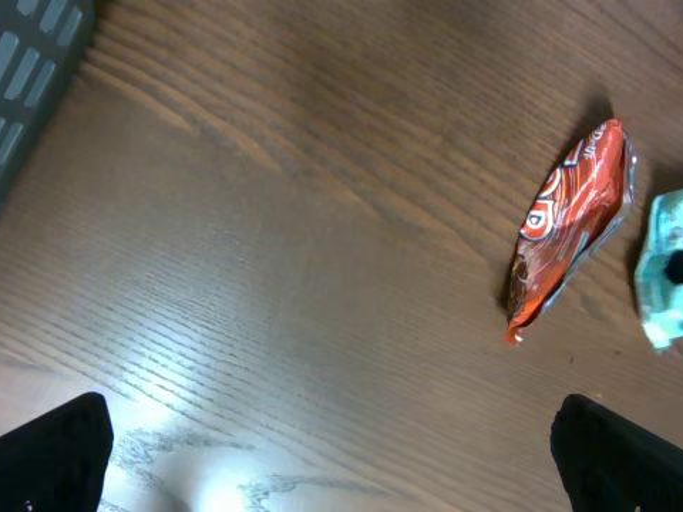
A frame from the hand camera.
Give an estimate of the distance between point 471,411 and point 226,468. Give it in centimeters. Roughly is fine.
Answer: 18
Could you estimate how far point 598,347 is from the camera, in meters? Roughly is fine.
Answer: 0.36
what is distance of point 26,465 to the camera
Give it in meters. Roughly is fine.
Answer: 0.07
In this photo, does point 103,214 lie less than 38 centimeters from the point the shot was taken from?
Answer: yep
